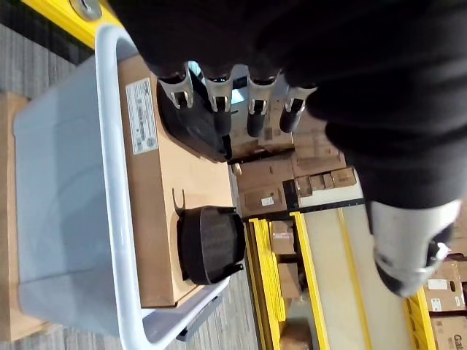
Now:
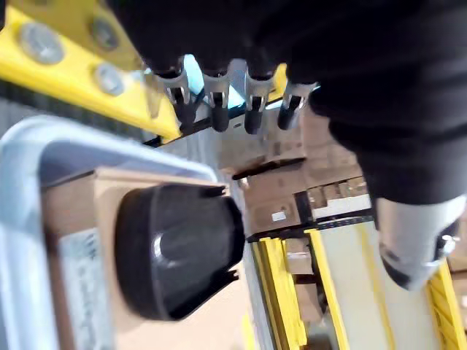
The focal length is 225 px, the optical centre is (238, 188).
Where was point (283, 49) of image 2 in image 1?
on the gripper
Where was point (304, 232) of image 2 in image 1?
[289, 214]
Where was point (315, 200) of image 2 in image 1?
[301, 188]
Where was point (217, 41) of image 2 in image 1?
on the gripper
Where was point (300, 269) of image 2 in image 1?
[283, 249]
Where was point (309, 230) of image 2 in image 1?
[293, 213]
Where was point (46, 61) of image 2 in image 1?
[90, 19]
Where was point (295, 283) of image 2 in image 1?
[278, 262]
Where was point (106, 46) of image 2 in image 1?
hidden
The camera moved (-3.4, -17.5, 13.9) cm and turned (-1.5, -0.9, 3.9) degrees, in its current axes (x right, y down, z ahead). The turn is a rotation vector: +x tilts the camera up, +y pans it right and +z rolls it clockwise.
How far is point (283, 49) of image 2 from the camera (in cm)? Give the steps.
Match in image 1: it moves with the camera, so can't triangulate
Depth by eye ~ 6.9 cm
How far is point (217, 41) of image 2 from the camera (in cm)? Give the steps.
Match in image 1: it moves with the camera, so can't triangulate
Depth by eye ~ 7.3 cm
